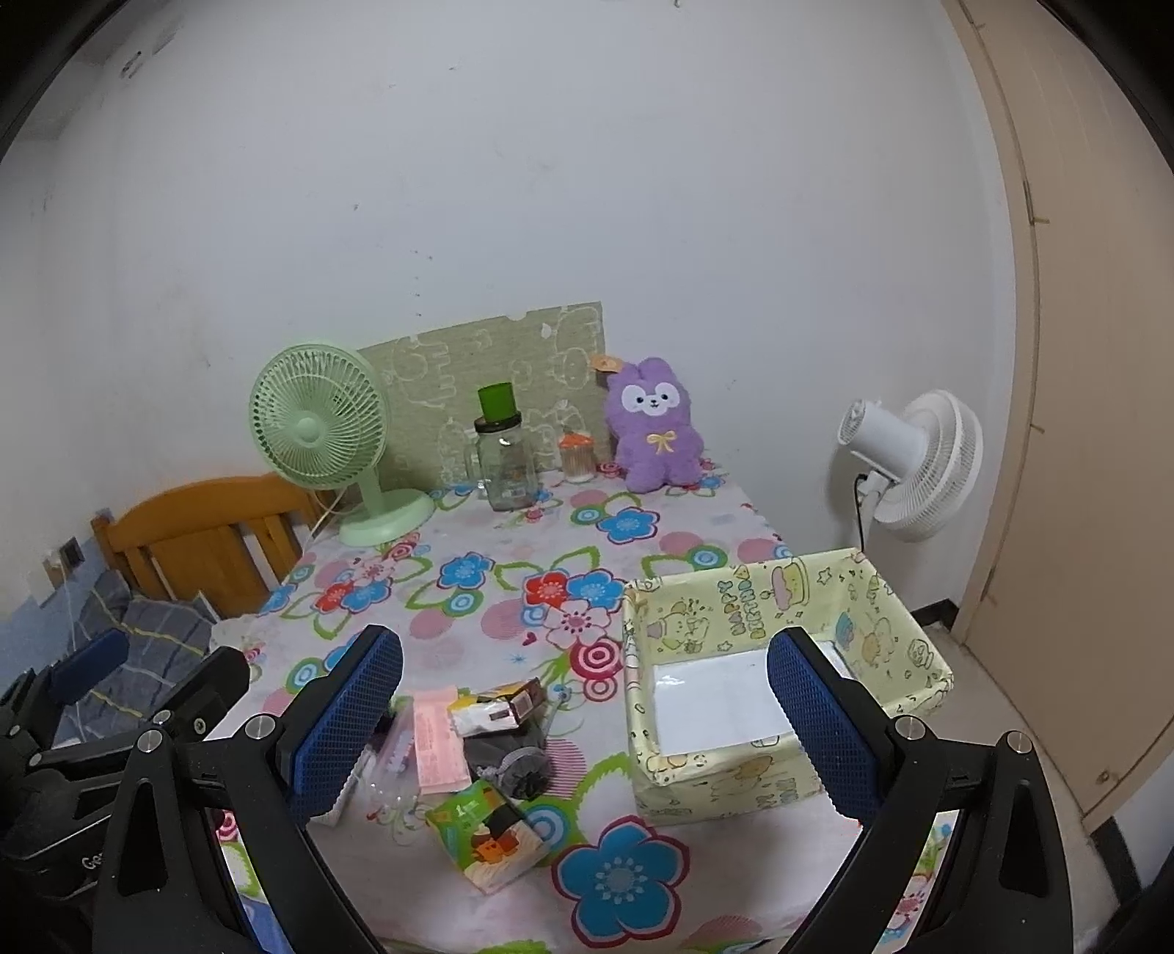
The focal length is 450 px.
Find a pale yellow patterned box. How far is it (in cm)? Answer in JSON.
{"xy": [833, 594], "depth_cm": 32.7}
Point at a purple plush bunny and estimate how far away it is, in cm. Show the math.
Position in the image: (658, 452)
Opposite edges: (616, 434), (690, 416)
Apparent size = sqrt((690 - 616)**2 + (434 - 416)**2) = 76 px
Real size ~ 12.0 cm
Distance from the camera = focal length * real size / apparent size = 450 * 12.0 / 76 = 71.1 cm
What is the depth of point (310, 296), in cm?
63.9
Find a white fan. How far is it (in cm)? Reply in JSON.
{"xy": [923, 455], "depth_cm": 61.9}
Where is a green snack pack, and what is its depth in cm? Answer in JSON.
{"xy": [486, 836], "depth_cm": 22.7}
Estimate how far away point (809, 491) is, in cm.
87.2
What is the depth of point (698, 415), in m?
0.790
